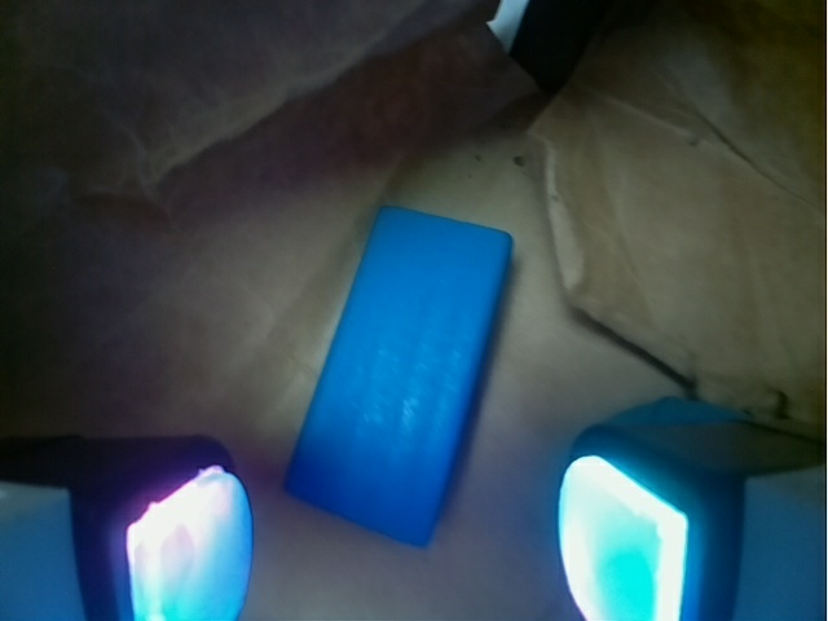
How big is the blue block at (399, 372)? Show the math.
Real size ≈ 6.1 cm
Edge pixels: (354, 521), (447, 219)
Size in the image = √((447 − 354)² + (521 − 219)²) = 316 px
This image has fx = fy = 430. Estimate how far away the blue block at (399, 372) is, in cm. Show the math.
Depth = focal length × real size ÷ size in the image = 430 × 6.1 ÷ 316 = 8.3 cm
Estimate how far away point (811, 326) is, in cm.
8.1
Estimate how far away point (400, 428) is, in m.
0.080
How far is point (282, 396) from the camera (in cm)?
9.9
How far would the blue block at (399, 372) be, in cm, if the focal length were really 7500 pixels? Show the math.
Depth = focal length × real size ÷ size in the image = 7500 × 6.1 ÷ 316 = 144.8 cm
